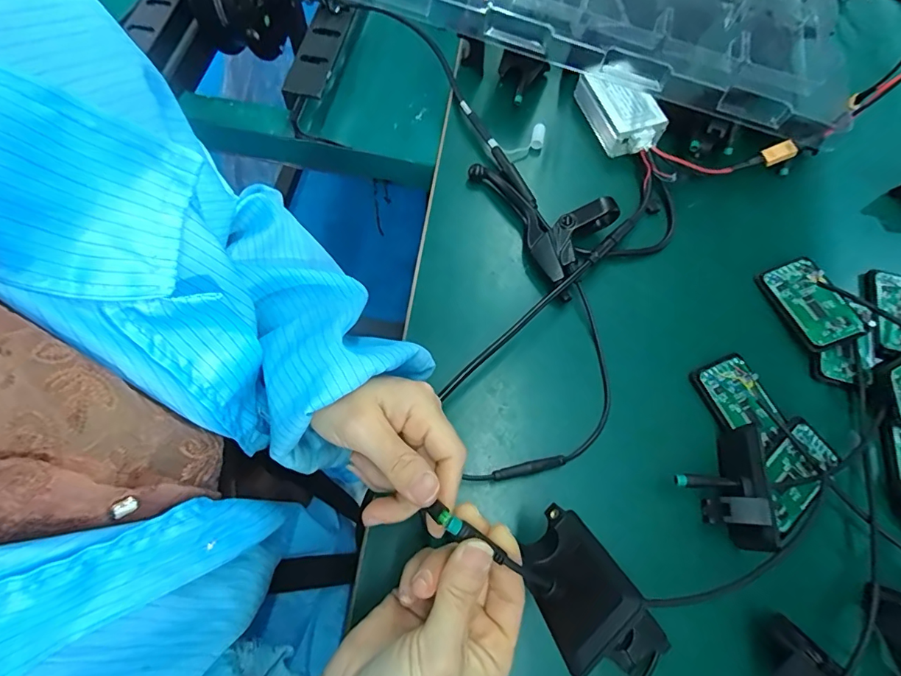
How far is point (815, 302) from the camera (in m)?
0.383
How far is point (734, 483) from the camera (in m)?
0.299
